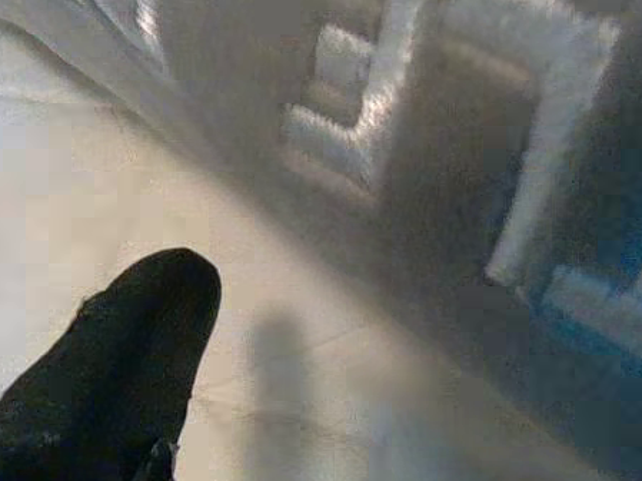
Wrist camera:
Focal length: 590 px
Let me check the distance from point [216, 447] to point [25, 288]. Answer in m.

0.08 meters.

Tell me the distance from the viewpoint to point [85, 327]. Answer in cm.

8 centimeters.

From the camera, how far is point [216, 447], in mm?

152 millimeters.

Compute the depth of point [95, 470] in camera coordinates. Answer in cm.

7 centimeters.

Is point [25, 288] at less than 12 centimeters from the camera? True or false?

False.

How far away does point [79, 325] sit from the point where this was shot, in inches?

3 inches.

